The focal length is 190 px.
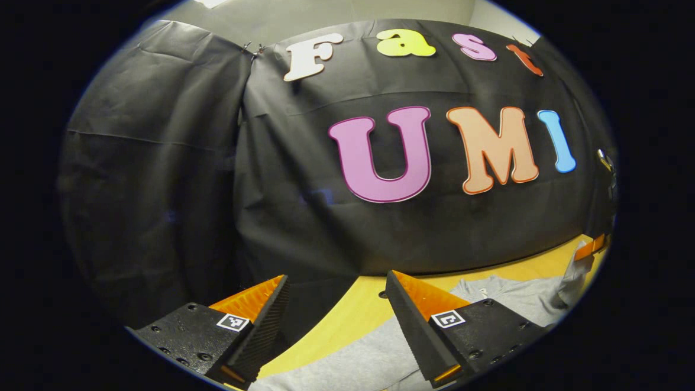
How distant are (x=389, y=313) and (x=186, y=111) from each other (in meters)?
0.91

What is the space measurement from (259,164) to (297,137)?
0.598 ft

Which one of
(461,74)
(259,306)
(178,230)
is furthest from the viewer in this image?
(461,74)

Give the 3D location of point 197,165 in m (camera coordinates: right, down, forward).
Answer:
(-0.461, -0.102, 0.445)

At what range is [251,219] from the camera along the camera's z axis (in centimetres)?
64.0

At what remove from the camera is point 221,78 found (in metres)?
0.50

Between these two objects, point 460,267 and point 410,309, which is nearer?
point 410,309

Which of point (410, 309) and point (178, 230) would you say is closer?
point (410, 309)

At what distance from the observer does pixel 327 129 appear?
0.62 m

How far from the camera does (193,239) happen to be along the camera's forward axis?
0.40 metres

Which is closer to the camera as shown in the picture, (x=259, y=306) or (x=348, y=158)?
(x=259, y=306)

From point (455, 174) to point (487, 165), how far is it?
124 millimetres

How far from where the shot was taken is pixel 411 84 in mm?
538

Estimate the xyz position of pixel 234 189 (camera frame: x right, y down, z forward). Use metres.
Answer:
(-0.423, -0.023, 0.621)

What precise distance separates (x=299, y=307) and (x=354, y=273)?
0.963 ft

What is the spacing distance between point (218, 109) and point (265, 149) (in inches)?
10.65

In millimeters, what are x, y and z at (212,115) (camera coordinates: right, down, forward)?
(-475, -321, 487)

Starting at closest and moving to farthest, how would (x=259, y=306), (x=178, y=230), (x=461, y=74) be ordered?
(x=259, y=306) < (x=178, y=230) < (x=461, y=74)

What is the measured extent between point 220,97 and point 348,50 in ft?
1.90

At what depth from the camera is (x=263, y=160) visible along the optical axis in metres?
0.65

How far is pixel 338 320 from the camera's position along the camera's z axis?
1.358 ft

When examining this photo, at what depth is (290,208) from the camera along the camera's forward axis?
65.2cm

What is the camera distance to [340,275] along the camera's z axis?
0.67m
